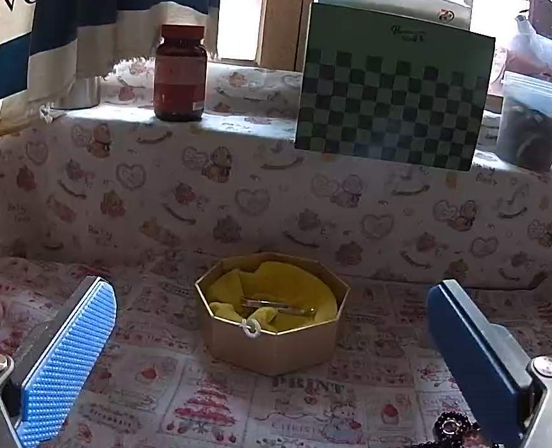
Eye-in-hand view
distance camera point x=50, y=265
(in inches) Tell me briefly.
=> Around 15.4 in.
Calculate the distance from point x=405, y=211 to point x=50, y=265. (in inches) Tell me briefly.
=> My estimate is 15.5 in.
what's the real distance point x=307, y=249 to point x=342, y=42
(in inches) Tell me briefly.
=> Somewhere around 8.6 in.
